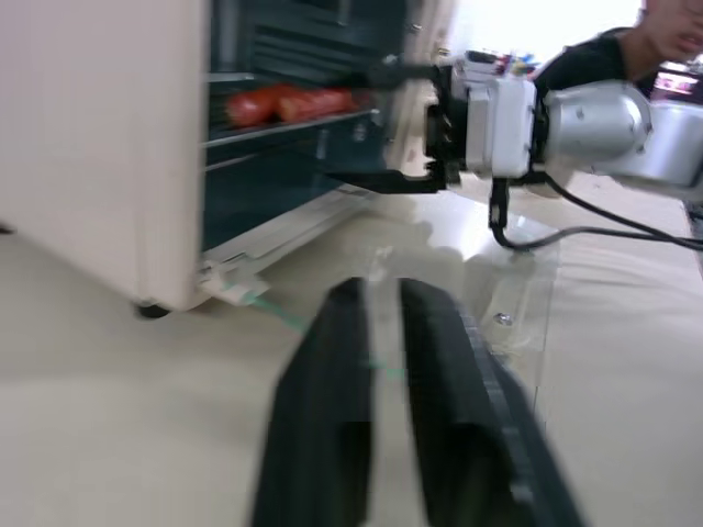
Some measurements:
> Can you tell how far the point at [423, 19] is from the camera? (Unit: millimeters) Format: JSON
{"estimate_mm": 352}
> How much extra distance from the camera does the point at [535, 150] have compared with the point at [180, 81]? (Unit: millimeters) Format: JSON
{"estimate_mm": 127}
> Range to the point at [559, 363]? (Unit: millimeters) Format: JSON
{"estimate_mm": 255}
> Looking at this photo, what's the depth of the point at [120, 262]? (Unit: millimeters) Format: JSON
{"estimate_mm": 208}
